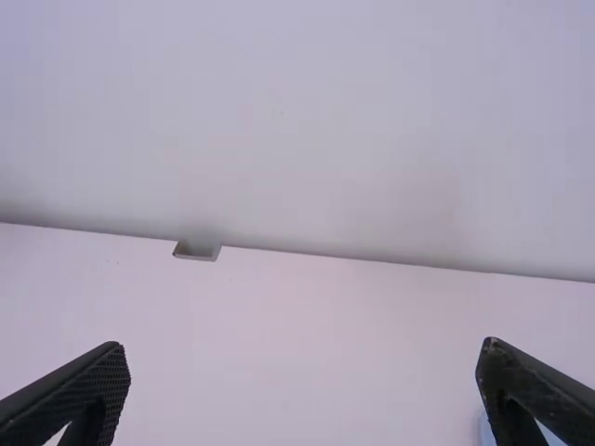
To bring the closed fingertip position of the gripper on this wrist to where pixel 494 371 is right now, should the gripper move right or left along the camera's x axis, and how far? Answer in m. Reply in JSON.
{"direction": "right", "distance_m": 0.046}

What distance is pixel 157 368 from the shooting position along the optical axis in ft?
1.294

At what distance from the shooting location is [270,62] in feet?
1.233

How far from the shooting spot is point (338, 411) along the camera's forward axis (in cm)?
36.5

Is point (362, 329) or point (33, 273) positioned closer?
point (362, 329)

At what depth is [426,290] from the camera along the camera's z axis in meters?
0.476

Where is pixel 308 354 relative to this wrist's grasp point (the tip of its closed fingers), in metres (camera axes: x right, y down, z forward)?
(0.010, 0.108, 0.314)

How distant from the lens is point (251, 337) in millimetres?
424

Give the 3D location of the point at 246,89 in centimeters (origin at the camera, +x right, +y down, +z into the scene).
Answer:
(-5.7, -15.0, 39.7)

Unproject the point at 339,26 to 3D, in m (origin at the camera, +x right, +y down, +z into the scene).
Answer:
(0.039, -0.192, 0.346)

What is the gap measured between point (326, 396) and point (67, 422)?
1.117ft

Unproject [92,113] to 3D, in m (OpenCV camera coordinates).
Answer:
(-0.253, -0.139, 0.443)

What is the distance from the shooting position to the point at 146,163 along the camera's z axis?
0.481m

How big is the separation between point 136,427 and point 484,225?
463mm

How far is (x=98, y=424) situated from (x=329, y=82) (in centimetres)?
36.5

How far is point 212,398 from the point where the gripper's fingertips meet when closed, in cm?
32.4

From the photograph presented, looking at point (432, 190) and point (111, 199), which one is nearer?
point (432, 190)

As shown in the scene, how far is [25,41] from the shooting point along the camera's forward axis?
0.397m

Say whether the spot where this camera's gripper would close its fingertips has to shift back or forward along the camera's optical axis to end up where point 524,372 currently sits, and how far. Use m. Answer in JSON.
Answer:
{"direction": "back", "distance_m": 0.020}

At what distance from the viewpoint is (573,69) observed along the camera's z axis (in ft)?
1.120

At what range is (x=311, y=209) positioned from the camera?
1.620 feet

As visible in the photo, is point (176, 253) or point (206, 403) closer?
point (206, 403)

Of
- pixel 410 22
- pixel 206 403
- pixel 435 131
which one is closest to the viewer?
pixel 410 22

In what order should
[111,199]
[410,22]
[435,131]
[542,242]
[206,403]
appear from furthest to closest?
1. [111,199]
2. [542,242]
3. [435,131]
4. [206,403]
5. [410,22]

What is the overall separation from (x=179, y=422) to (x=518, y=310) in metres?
0.413

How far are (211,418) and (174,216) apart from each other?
0.948ft

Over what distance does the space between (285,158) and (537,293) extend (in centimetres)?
37.2
